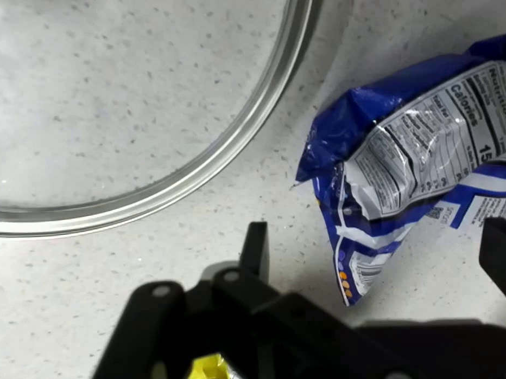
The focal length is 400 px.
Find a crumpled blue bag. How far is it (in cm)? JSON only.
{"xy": [427, 146], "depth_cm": 19.5}
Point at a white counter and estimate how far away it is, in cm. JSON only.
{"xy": [86, 282], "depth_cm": 24.4}
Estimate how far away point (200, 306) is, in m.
0.110
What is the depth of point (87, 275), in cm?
24.2
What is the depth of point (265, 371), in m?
0.098
